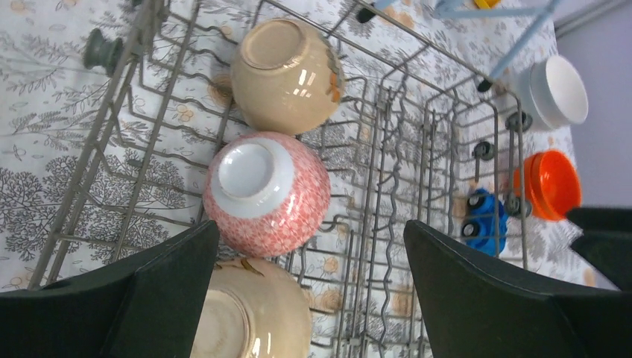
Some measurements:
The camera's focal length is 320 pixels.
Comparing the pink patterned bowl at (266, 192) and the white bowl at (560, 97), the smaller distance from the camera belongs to the pink patterned bowl.
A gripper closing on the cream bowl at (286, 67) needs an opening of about 4 inches.
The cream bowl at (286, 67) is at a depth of 10 inches.
